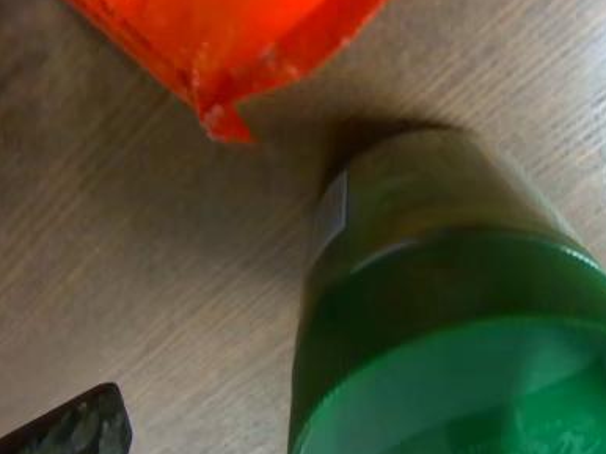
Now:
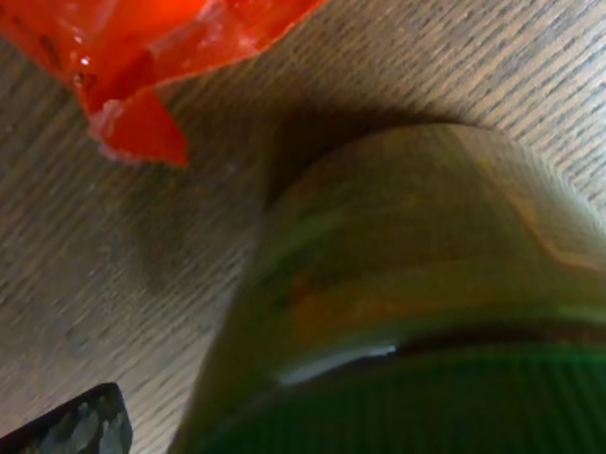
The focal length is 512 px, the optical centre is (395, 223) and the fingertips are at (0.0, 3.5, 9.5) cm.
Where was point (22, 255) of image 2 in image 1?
[121, 210]
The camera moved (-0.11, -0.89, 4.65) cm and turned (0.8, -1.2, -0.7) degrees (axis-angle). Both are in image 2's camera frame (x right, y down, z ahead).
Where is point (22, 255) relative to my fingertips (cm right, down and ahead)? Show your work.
In image 1: (121, 210)
Lens distortion: small
With the camera's turn undone = (121, 210) rotated by (-0.8, 1.2, 0.7) degrees = (135, 214)
Parallax in x = 135 - 22 = 113 px
Pixels from centre = 135 - 395 = -260 px
Depth = (focal length × move right - pixels from centre × move ahead) / parallax = (512 × (-0.11) - (-260) × 4.65) / 113 = (-56.32 - (-1209)) / 113 = 1152.68 / 113 = 10.2 cm
Right of the camera = (x - centre x) × depth / focal length = (22 - 395) × 10.2 / 512 = -7.4 cm
Down from the camera = (y - centre y) × depth / focal length = (255 - 223) × 10.2 / 512 = 0.6 cm
Offset = (right, down, depth) - fingertips = (-7.4, 0.6, 10.2) - (0.0, 3.5, 9.5) = (-7.4, -2.9, 0.7) cm
Would closing now pinch that exact spot? no
